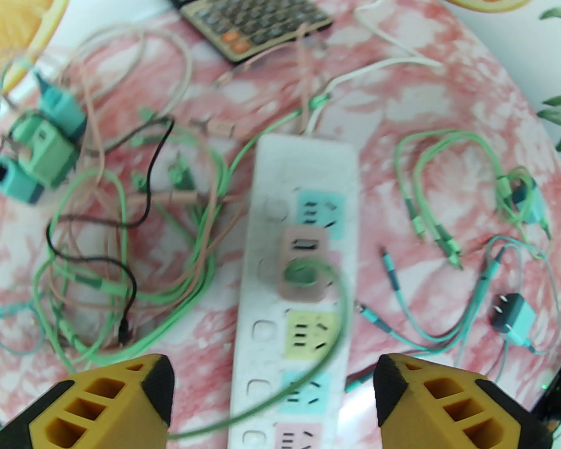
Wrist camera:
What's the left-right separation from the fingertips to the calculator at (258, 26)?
right: 0.1 inches
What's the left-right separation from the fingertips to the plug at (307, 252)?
right: 1.0 inches
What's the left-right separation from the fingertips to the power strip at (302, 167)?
right: 1.3 inches
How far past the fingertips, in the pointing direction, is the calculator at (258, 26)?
10.6 inches
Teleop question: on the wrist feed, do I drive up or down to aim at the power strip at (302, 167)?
up
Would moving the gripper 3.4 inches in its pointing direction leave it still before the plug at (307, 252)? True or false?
false
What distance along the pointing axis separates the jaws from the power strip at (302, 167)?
5.7 inches
